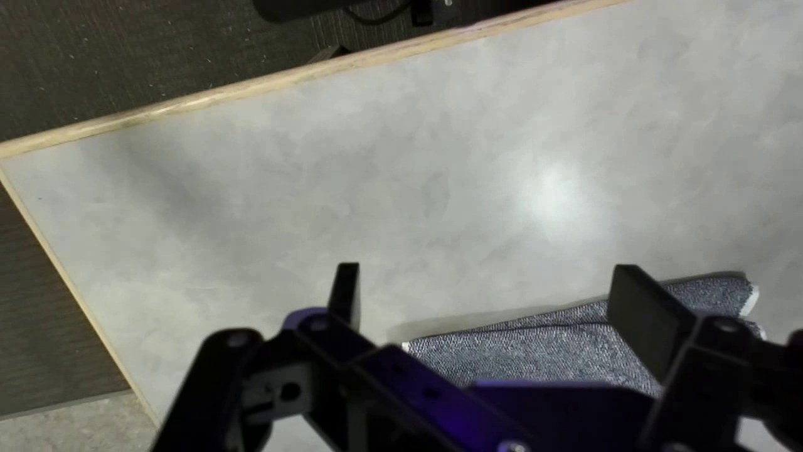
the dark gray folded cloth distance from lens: 20.2 inches
